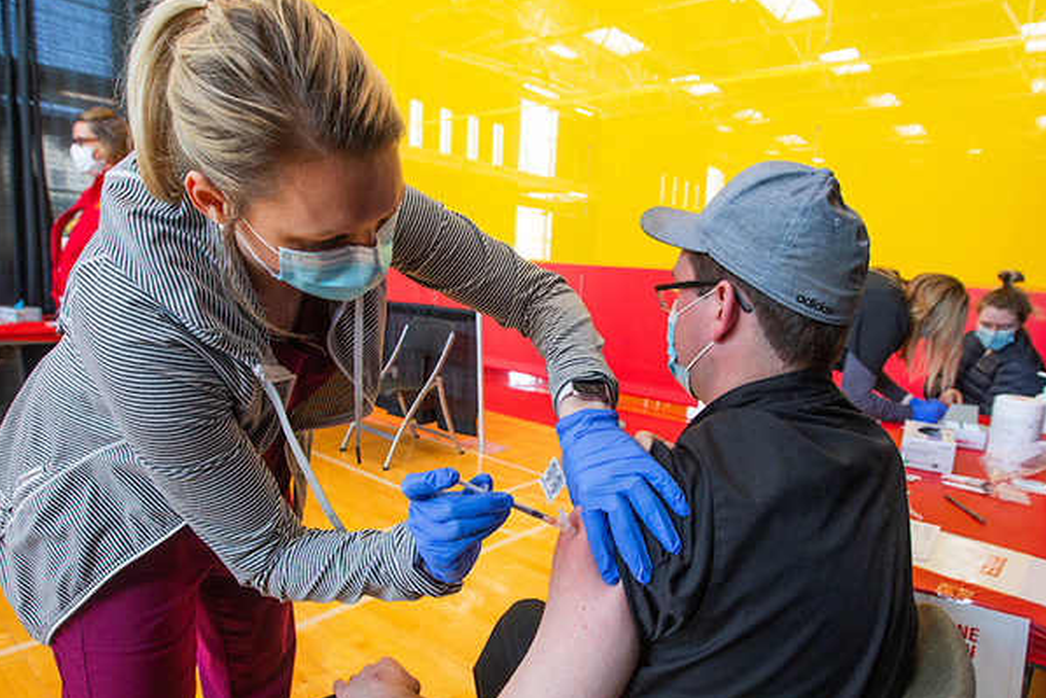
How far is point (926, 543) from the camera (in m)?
1.347
